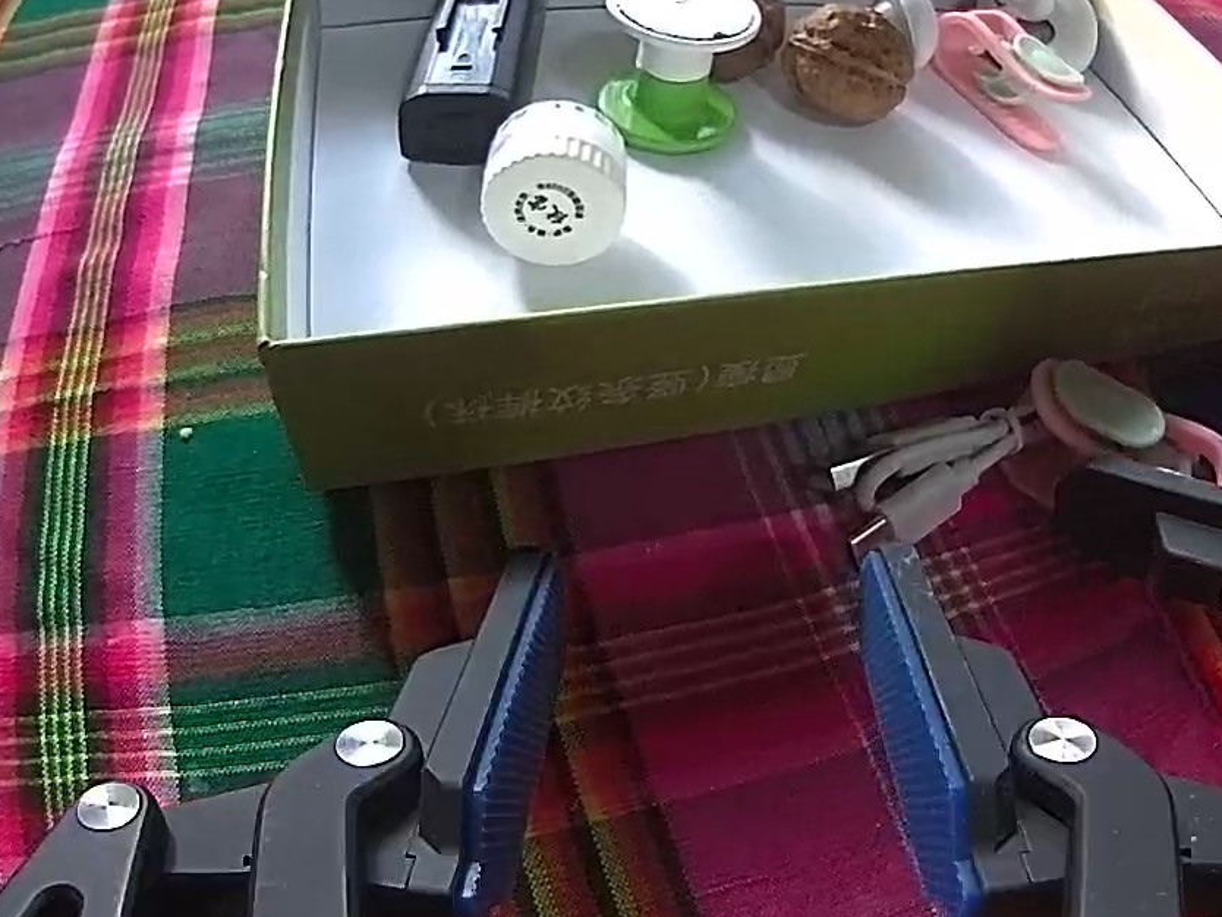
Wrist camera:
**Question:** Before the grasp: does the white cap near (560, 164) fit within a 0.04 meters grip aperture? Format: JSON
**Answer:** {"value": true}

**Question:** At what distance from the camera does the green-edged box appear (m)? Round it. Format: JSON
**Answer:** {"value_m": 0.17}

